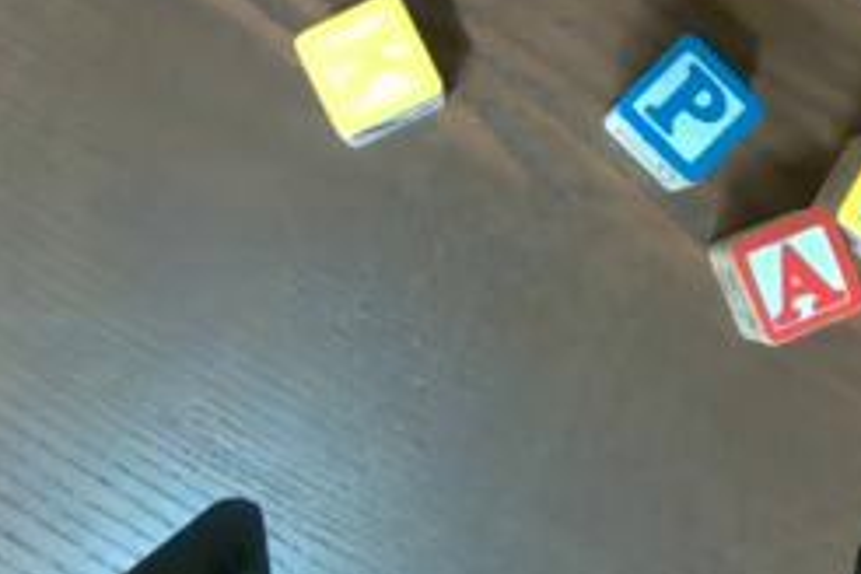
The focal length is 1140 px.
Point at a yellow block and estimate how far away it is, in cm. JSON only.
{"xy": [365, 61], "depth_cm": 30.1}
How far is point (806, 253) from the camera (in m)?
0.305
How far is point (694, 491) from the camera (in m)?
0.328
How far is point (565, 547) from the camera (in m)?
0.324
